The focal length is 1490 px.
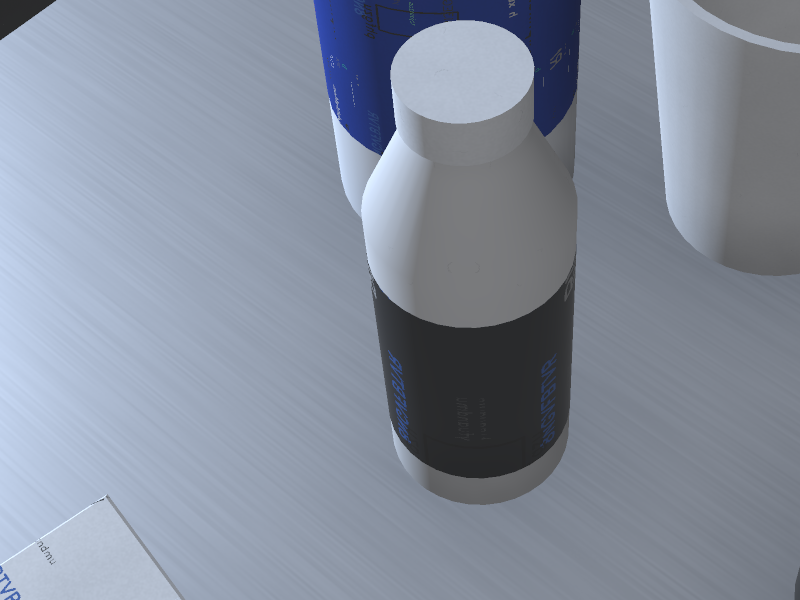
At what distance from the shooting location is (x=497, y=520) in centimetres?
40.7

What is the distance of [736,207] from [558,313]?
0.310ft

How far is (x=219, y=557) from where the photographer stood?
40.6 cm

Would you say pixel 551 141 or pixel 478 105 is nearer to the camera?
pixel 478 105

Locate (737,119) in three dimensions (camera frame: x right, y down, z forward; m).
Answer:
(0.088, -0.047, 0.389)

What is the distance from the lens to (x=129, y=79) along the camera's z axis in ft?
1.697

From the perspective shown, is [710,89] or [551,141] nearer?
[710,89]

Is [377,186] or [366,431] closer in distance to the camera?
[377,186]

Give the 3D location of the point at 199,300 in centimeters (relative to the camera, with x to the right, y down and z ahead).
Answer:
(-6.2, 0.0, 45.8)

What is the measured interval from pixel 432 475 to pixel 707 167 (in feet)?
0.378

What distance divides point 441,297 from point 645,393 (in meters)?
0.115

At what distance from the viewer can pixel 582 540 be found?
15.80 inches

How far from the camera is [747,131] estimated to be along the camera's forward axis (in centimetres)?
39.1

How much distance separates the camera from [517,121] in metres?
0.308

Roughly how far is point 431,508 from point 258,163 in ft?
0.463

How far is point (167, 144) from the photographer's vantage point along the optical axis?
19.60 inches

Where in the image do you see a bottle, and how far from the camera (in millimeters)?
[472, 268], 327 millimeters

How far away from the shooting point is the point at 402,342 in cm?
35.9
